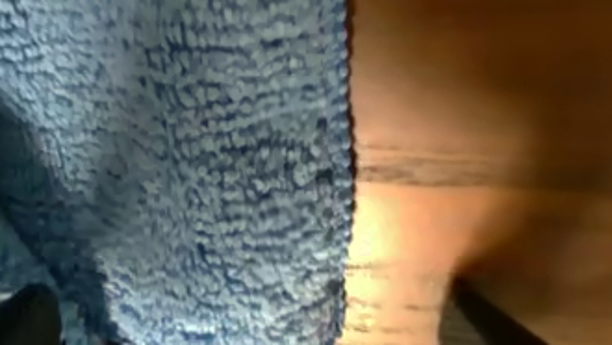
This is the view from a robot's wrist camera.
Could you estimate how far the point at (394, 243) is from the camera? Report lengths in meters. Around 0.095 meters.
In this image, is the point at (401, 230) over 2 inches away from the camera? Yes.
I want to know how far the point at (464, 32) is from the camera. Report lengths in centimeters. Around 7.5 centimeters.
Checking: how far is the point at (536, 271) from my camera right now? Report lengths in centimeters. Around 9.3 centimeters.
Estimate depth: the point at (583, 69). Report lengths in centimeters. Around 7.6 centimeters.
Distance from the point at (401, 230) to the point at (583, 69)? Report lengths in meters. Around 0.034 meters.
